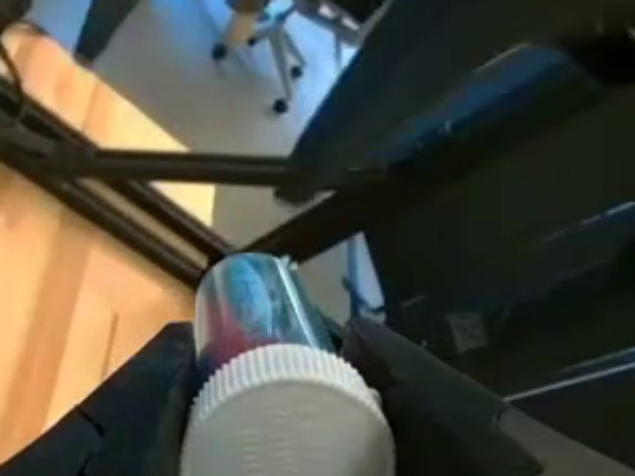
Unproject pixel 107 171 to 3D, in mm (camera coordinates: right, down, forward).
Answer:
(-183, -58, 576)

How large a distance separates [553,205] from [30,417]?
8.048 ft

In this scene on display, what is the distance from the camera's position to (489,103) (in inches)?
22.29

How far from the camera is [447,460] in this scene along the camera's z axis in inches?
2.74

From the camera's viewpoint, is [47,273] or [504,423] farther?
[47,273]

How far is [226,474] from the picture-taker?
3.18 inches

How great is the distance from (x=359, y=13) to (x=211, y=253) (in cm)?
226.3

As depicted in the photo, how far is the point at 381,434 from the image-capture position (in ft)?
0.27

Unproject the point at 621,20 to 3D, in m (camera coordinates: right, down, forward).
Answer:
(0.058, -0.042, 0.144)

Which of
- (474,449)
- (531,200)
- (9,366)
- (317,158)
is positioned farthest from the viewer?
(531,200)

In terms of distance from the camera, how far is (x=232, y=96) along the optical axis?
265.8cm

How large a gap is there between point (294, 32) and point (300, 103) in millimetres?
405

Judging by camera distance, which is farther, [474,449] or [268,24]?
[268,24]

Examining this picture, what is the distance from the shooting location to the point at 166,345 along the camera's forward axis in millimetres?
94

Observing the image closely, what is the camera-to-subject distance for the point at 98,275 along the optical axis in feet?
1.95

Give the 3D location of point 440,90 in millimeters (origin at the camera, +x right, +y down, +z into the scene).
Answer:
(23, -29, 140)

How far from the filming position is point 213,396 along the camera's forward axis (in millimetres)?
81

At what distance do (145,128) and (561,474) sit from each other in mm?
731

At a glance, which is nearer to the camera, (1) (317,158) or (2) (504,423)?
(2) (504,423)

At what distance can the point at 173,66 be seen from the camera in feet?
7.88

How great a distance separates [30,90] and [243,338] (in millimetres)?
609

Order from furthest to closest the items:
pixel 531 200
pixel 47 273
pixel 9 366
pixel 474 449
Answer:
pixel 531 200 → pixel 47 273 → pixel 9 366 → pixel 474 449

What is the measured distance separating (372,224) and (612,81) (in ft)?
1.40
